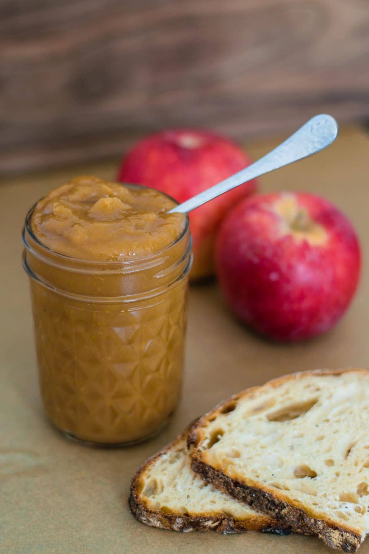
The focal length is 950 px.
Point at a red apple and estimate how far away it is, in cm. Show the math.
Pixel: (189, 179)
Edges: (162, 132), (213, 271)
Span in pixels = √((213 − 162)² + (271 − 132)²) = 148 px
Physical span ≈ 8.0 cm
Distance from the camera = focal length × physical span ÷ span in pixels = 950 × 8.0 ÷ 148 = 51.4 cm
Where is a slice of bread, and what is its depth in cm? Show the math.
Pixel: (190, 497)
Edges: (134, 475), (287, 533)
Span in pixels = √((287 − 134)² + (533 − 475)²) = 164 px
Physical span ≈ 6.5 cm
Distance from the camera = focal length × physical span ÷ span in pixels = 950 × 6.5 ÷ 164 = 37.7 cm
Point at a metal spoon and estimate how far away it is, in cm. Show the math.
Pixel: (274, 159)
Edges: (169, 212), (337, 124)
Span in pixels = √((337 − 169)² + (212 − 124)²) = 190 px
Physical span ≈ 8.1 cm
Distance from the camera = focal length × physical span ÷ span in pixels = 950 × 8.1 ÷ 190 = 40.5 cm
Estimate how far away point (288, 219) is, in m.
0.484
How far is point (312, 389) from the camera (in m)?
0.422
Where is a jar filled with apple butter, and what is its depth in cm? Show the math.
Pixel: (107, 307)
Edges: (103, 181), (114, 445)
Span in pixels = √((114 − 103)² + (445 − 181)²) = 264 px
Physical span ≈ 10.7 cm
Distance from the camera = focal length × physical span ÷ span in pixels = 950 × 10.7 ÷ 264 = 38.5 cm
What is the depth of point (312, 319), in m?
0.470
